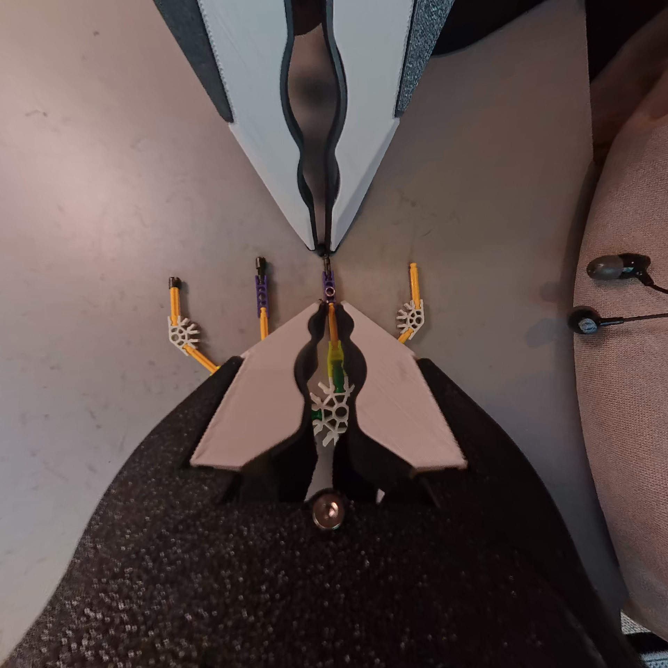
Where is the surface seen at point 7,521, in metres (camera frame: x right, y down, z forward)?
(-0.167, 0.096, 0.143)

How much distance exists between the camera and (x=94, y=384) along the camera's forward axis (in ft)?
0.49

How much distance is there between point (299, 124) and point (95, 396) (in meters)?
0.19

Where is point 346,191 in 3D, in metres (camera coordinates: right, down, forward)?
(0.006, -0.063, 0.123)

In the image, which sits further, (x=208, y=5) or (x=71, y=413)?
(x=71, y=413)

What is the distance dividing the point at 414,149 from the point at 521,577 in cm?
18.6

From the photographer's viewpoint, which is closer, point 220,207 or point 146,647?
point 146,647

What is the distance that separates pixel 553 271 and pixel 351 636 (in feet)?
0.62

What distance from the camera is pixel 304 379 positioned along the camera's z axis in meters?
0.10

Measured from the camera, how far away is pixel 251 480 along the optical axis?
6.1 centimetres

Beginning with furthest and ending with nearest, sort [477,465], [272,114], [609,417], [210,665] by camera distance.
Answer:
[609,417], [272,114], [477,465], [210,665]

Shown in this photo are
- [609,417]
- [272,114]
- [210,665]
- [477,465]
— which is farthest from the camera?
[609,417]

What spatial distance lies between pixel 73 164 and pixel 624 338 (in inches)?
11.86

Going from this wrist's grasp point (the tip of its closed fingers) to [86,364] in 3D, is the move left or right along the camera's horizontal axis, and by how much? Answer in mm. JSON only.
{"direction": "left", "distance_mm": 131}

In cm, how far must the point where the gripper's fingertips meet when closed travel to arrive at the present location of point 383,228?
5.4

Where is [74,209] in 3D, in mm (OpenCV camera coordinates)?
(-140, -67, 152)

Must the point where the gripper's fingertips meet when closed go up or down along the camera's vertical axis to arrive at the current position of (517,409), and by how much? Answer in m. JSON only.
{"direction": "down", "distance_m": 0.057}

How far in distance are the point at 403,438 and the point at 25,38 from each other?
0.915 ft

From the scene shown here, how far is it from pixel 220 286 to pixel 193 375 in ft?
0.16

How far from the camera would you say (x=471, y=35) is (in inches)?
6.26

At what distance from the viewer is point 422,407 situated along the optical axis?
0.08 metres

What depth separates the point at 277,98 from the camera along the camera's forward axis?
0.10 meters

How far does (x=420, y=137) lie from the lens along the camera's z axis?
161 mm

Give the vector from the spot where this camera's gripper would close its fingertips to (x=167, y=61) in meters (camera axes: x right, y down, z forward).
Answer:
(-0.093, -0.138, 0.005)

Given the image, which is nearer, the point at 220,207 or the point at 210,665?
the point at 210,665

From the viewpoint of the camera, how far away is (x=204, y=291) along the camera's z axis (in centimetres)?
15.3

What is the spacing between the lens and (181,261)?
6.03 inches
